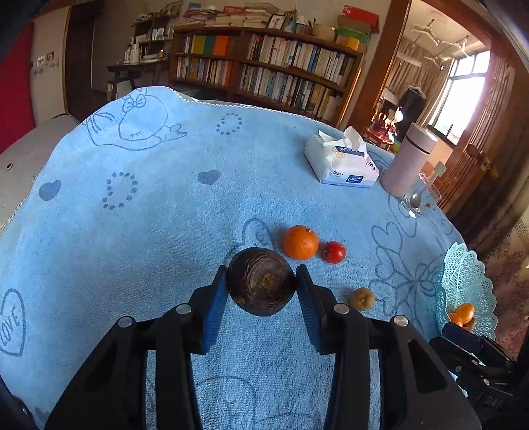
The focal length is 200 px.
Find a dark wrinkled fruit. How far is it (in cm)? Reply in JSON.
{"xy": [261, 279], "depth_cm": 10.5}
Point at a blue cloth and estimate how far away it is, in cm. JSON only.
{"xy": [162, 185], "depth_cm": 24.0}
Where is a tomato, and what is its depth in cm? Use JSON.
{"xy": [335, 251], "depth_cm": 21.8}
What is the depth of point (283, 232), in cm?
24.1
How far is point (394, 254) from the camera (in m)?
0.257
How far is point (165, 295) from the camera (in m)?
0.161
